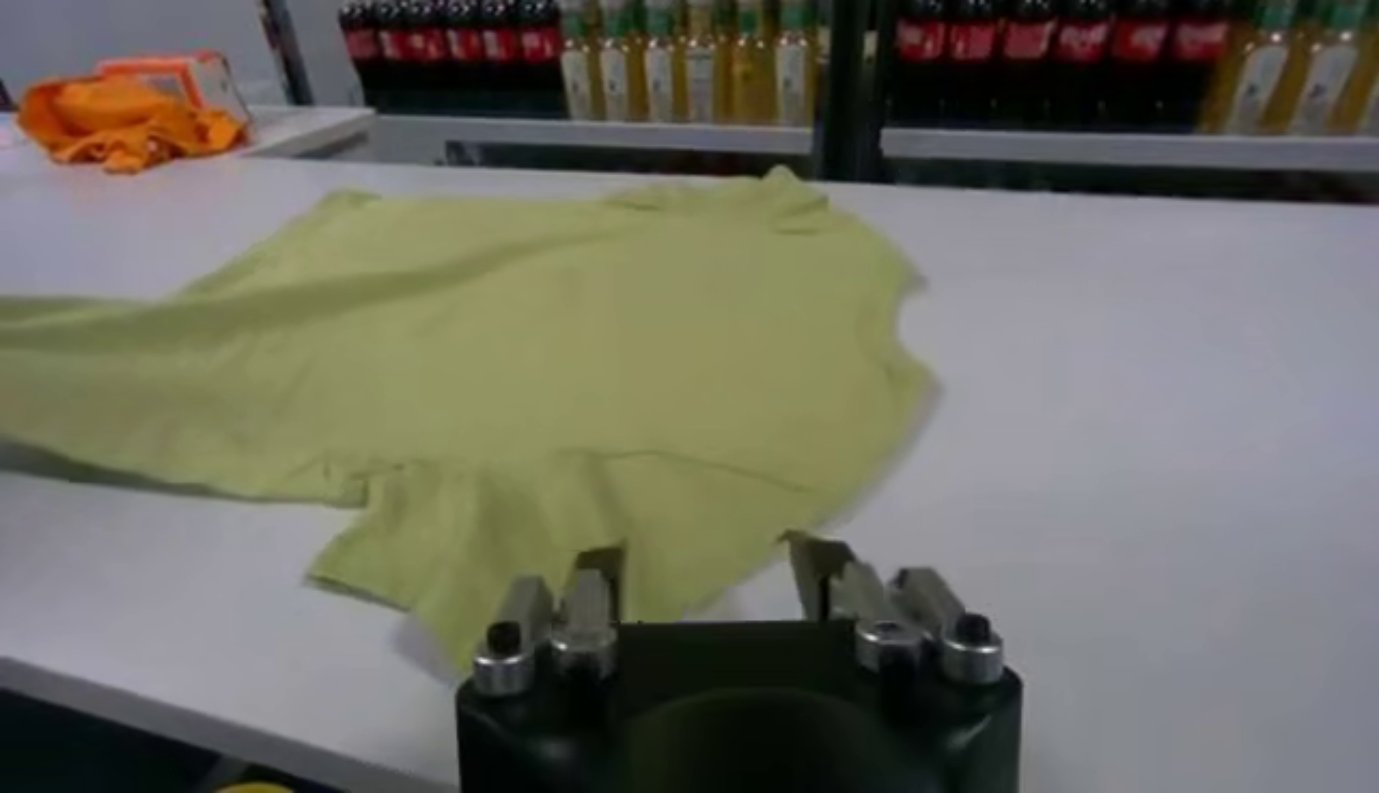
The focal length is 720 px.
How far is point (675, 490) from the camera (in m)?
0.31
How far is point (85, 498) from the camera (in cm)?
33.1
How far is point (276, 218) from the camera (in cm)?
65.7
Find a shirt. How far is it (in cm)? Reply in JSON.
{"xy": [561, 348], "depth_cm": 43.1}
